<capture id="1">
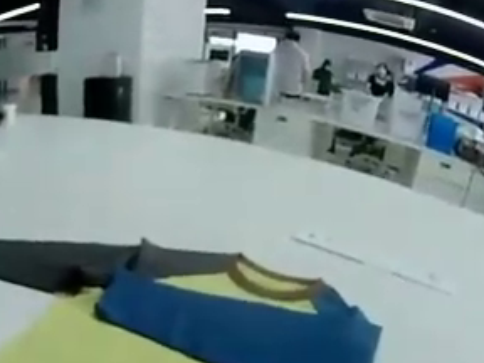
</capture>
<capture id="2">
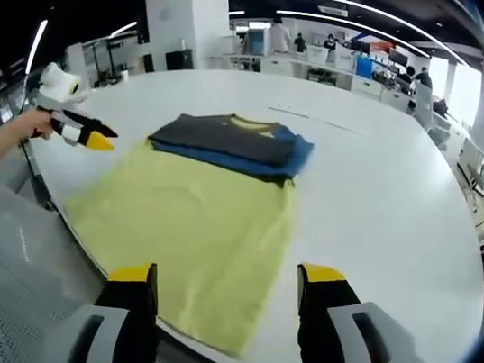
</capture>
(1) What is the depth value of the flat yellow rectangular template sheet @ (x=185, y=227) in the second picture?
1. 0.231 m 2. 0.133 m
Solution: 1.
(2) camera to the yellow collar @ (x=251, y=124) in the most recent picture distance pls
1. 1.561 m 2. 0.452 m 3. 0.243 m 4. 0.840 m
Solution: 2.
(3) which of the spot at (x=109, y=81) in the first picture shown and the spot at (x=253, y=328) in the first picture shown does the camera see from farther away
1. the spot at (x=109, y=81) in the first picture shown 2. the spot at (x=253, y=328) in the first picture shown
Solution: 1.
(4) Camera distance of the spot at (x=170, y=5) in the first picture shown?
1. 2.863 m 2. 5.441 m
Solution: 1.
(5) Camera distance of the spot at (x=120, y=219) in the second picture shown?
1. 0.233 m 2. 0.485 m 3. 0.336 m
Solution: 1.
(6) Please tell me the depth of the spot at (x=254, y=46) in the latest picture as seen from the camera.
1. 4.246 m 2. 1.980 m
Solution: 2.
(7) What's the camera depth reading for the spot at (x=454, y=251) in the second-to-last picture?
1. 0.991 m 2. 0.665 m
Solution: 2.
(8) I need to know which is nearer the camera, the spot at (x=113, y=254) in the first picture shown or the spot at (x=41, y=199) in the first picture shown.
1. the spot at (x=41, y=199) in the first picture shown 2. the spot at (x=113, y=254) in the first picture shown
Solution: 2.
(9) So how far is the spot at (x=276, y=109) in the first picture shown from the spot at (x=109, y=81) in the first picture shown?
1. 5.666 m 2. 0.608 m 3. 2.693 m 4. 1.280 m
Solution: 4.
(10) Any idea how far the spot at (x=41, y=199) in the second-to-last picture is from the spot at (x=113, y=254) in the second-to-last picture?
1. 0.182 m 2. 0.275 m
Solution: 2.
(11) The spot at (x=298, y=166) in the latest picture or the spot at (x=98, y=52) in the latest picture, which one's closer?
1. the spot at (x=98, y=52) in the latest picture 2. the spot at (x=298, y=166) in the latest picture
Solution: 2.
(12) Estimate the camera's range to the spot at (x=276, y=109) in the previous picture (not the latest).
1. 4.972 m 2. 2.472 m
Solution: 2.
